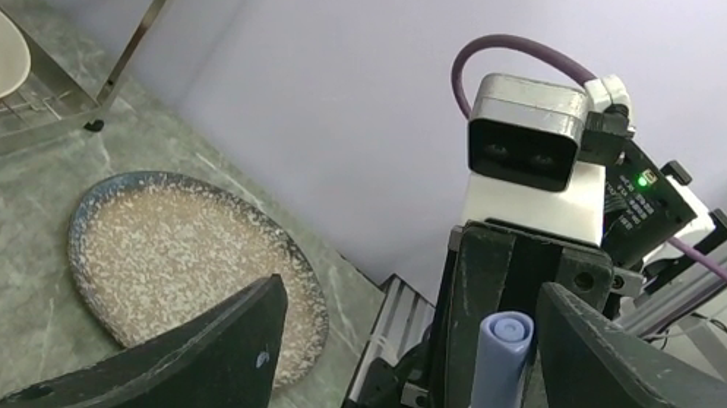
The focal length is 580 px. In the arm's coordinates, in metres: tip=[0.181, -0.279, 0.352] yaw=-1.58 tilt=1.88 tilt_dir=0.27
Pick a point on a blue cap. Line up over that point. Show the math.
Blue cap: pixel (505, 334)
Where the gripper would land: below the image
Error right in the image ≈ 0.013 m
Error up in the image ≈ -0.022 m, after correcting for the viewing angle (in raw pixels, the point is above the landing spot)
Image right, in the arm's axes = (cos(yaw), sin(yaw)) = (cos(-1.58), sin(-1.58)) = (-0.009, -1.000)
Image up, in the arm's axes = (-sin(yaw), cos(yaw)) = (1.000, -0.009)
Move = error right · image right + error up · image up = 0.013 · (-0.009, -1.000) + (-0.022) · (1.000, -0.009) = (-0.022, -0.013) m
New position = tip + move = (0.181, -0.279) + (-0.022, -0.013) = (0.159, -0.292) m
Distance to move = √((-0.022)² + (-0.013)²) = 0.026 m
Lined up before moving (within 0.02 m)? 0.026 ≥ 0.02, so no
